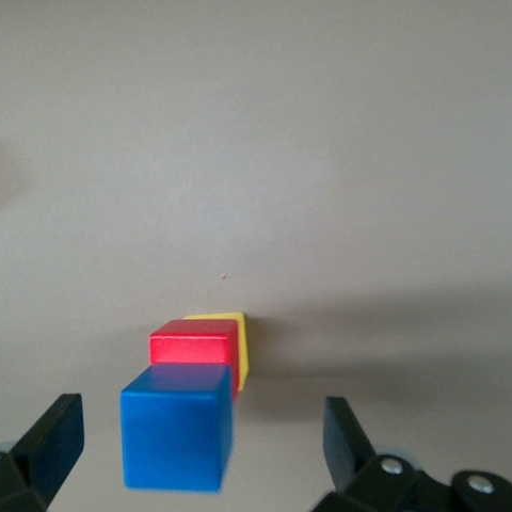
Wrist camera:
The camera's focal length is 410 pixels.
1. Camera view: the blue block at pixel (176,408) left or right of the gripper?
left
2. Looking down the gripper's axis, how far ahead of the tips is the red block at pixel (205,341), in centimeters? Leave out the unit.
7.8
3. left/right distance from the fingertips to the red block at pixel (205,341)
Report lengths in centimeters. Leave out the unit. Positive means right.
-0.6
